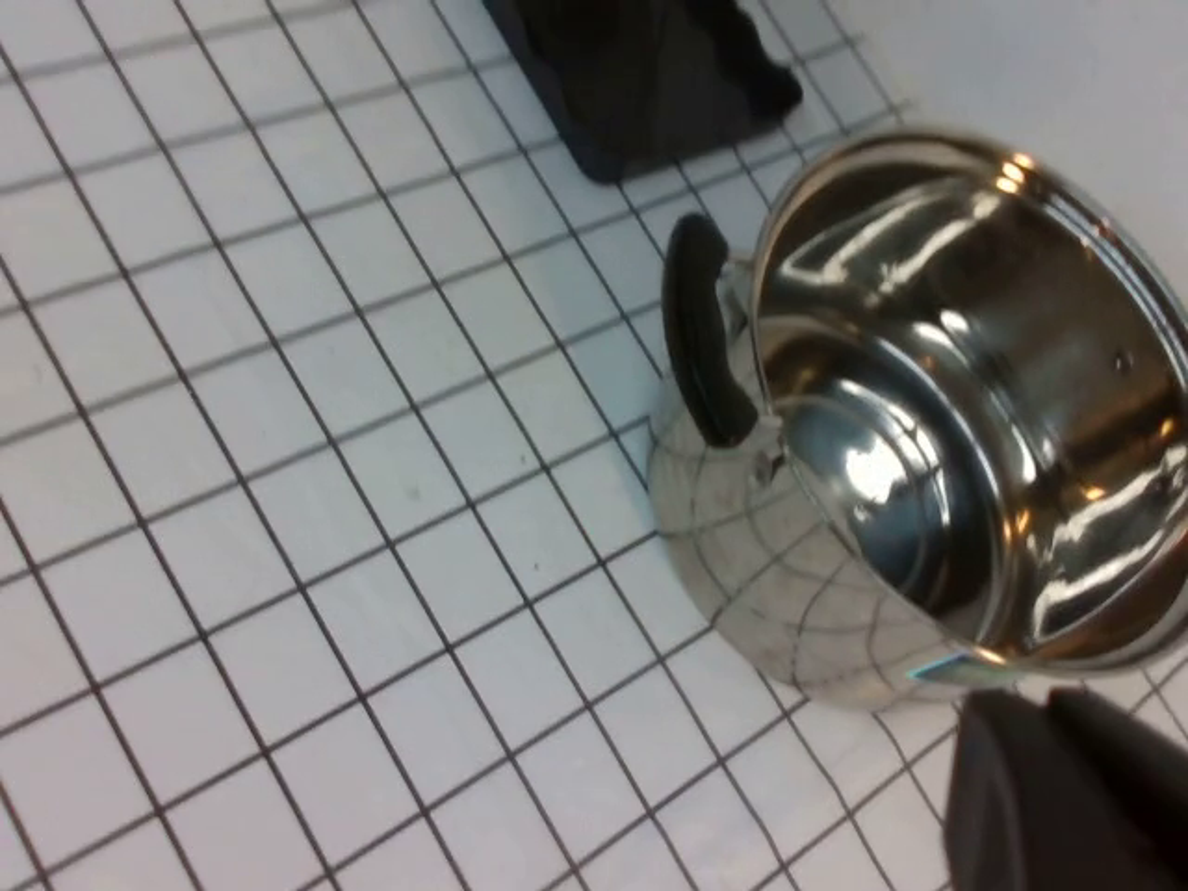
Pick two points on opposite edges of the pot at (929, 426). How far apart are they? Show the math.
Real size ~ 21.9 cm
Edges: (916, 130), (916, 691)
Size in the image = 691 - 130 = 561 px
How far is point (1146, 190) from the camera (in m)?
0.576
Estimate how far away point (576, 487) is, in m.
0.487
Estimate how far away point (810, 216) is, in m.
0.451
